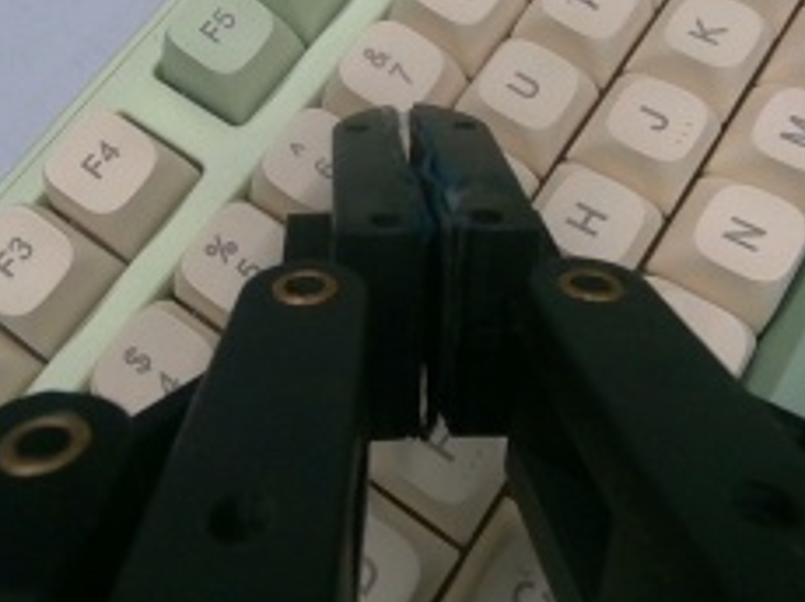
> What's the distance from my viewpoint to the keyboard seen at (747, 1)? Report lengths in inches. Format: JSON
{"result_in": 4.7}
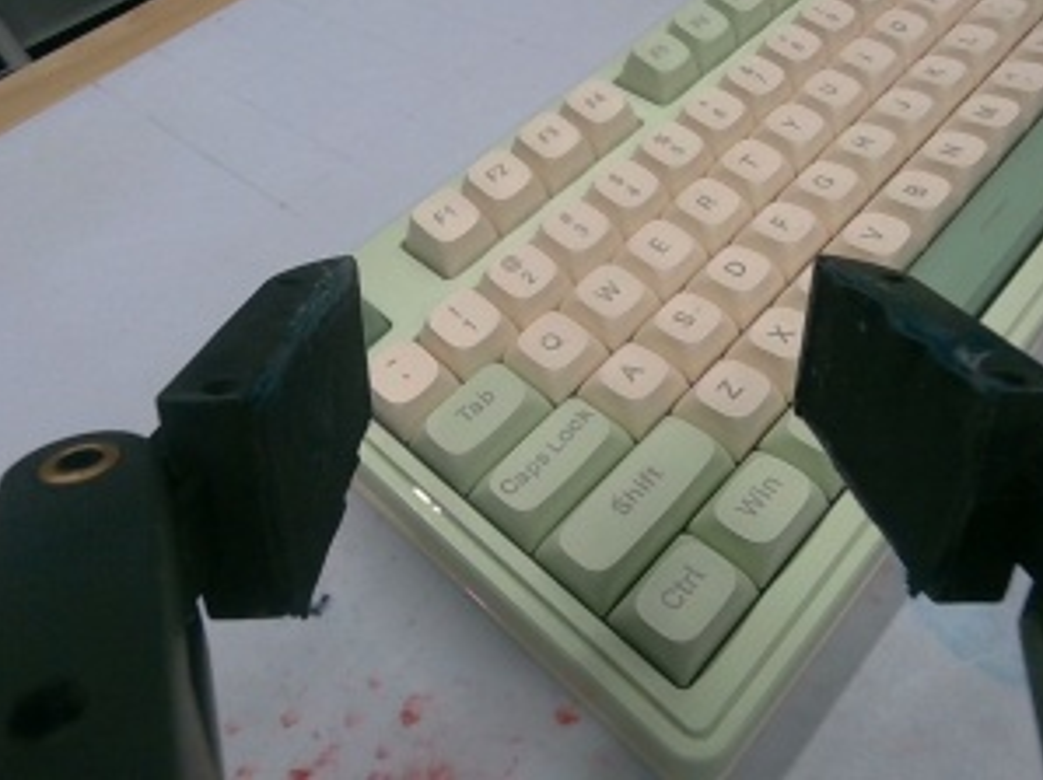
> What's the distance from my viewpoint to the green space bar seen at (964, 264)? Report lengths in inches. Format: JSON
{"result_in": 6.7}
